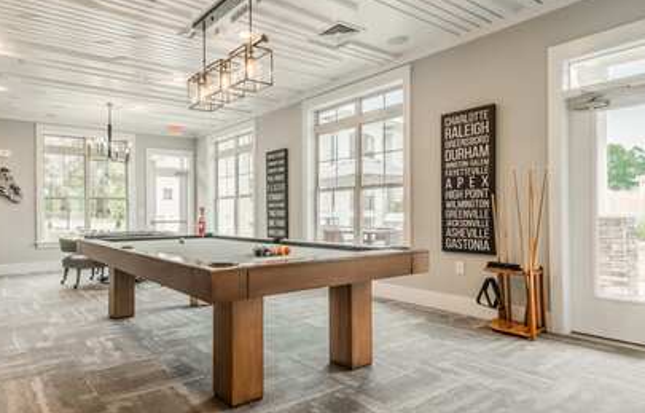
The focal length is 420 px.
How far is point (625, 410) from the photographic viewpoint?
255 cm

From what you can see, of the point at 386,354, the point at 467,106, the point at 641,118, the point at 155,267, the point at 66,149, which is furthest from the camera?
the point at 66,149

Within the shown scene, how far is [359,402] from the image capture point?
2.40 meters

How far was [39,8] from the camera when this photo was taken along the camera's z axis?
3.21 meters

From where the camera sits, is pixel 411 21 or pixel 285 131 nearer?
pixel 411 21

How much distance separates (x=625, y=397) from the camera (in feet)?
8.92

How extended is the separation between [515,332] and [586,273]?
2.60ft

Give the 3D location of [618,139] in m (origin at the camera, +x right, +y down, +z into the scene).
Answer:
(2.31, -0.54, 3.91)

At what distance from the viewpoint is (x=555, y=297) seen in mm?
4035

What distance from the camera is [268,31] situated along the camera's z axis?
4107mm

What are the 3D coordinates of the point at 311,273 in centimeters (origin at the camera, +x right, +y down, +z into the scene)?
(-9, 37, 234)

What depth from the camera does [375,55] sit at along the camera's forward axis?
16.5 feet

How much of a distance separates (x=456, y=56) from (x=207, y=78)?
8.92 feet

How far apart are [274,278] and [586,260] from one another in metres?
3.04

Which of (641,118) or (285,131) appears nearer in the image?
(641,118)

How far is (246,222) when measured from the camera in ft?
26.2

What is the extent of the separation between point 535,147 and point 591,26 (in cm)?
101

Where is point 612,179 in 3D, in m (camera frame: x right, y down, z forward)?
(2.30, -0.22, 3.95)

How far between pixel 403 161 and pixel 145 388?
3769 mm

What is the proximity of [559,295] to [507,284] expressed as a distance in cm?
39

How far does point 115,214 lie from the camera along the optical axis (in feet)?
25.7

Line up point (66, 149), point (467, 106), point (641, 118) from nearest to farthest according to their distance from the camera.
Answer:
point (641, 118)
point (467, 106)
point (66, 149)

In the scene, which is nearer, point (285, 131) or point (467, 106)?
point (467, 106)
